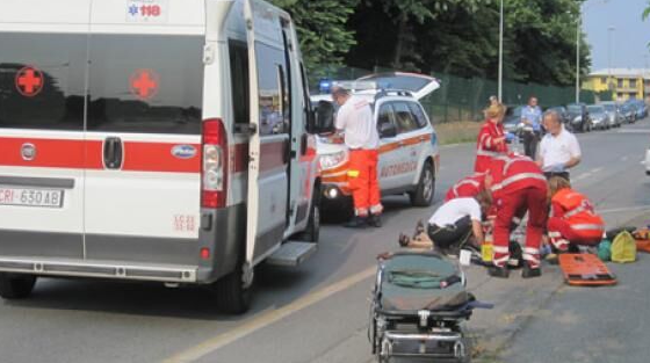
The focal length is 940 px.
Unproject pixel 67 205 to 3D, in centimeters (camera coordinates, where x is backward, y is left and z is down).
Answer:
(-697, 192, 18)

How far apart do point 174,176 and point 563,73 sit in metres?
67.3

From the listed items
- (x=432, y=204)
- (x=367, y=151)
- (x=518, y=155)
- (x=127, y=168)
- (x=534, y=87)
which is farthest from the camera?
(x=534, y=87)

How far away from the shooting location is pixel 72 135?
6.96 metres

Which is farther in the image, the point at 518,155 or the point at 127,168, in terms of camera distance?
the point at 518,155

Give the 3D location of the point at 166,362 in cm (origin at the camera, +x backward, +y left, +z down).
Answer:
(-625, 106, 121)

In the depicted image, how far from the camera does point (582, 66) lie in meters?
77.0

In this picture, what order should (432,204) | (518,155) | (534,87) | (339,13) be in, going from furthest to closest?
(534,87) → (339,13) → (432,204) → (518,155)

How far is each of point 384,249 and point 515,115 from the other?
26674mm

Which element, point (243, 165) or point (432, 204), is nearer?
point (243, 165)

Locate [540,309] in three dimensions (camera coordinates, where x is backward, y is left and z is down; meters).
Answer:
(-7.81, -1.79, 1.06)

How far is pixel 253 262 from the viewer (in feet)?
24.4

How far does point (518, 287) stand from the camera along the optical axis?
29.6 ft

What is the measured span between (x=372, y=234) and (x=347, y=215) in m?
1.40

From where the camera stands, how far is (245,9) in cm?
736

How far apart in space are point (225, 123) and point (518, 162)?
352cm

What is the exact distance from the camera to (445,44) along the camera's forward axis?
47510 millimetres

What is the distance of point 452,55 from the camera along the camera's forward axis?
48.0m

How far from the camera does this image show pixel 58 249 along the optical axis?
23.0ft

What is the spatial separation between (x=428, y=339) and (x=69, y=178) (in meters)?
3.06

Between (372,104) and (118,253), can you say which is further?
(372,104)

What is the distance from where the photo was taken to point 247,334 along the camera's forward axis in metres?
7.07

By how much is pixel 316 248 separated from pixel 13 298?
10.9 ft
